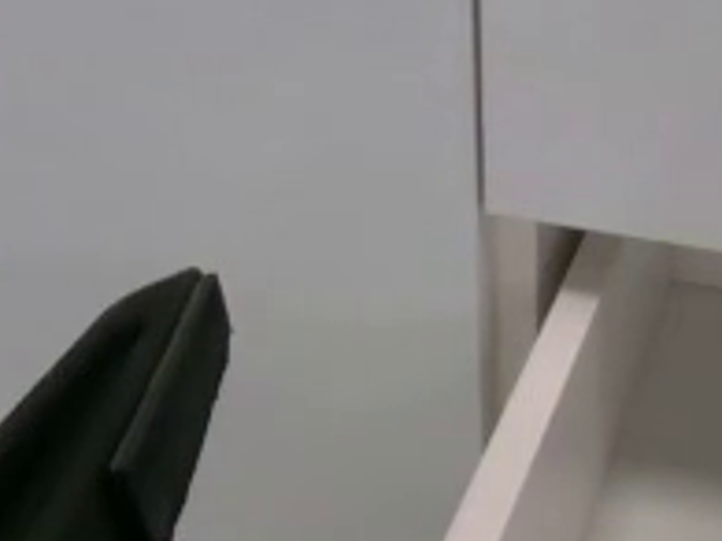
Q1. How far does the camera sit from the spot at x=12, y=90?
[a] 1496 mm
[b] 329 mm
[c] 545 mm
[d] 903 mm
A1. [c] 545 mm

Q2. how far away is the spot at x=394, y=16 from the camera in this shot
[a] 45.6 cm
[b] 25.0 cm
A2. [a] 45.6 cm

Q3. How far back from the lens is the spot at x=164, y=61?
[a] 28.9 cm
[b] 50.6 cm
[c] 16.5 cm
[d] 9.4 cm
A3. [b] 50.6 cm

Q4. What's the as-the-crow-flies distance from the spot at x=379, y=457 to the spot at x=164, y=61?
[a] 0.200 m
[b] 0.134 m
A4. [a] 0.200 m

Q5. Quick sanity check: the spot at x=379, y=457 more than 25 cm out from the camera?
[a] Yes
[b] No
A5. [a] Yes

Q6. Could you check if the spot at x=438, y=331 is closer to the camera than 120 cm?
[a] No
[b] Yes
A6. [b] Yes

